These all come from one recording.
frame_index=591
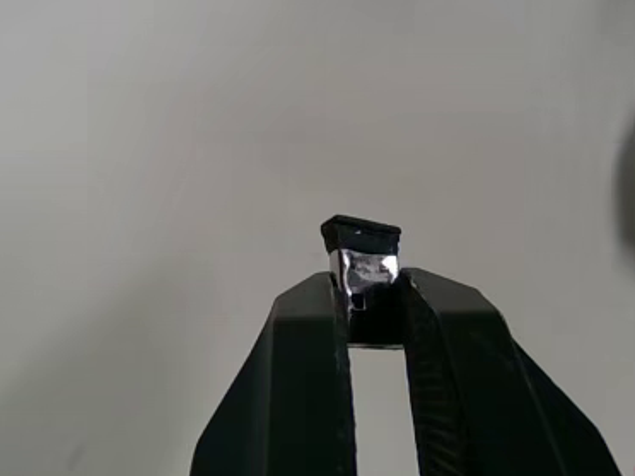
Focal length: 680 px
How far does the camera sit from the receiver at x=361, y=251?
10.2cm

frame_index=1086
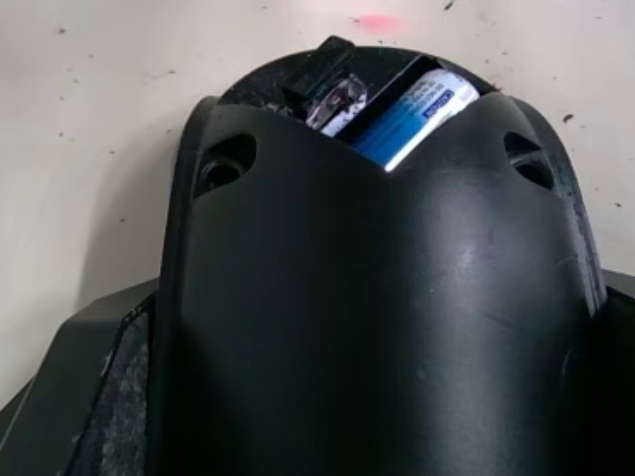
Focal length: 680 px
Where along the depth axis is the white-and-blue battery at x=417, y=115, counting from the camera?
9.6cm

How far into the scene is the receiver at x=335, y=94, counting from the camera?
9.9cm

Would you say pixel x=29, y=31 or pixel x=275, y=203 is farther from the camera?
pixel x=29, y=31

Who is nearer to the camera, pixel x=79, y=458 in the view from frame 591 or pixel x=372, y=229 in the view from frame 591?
pixel x=372, y=229 in the view from frame 591

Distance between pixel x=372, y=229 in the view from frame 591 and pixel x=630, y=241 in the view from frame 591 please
14.6cm

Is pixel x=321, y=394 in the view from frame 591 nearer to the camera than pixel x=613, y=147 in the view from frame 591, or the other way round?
pixel x=321, y=394 in the view from frame 591

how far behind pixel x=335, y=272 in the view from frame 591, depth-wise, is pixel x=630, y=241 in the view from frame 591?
11.8cm

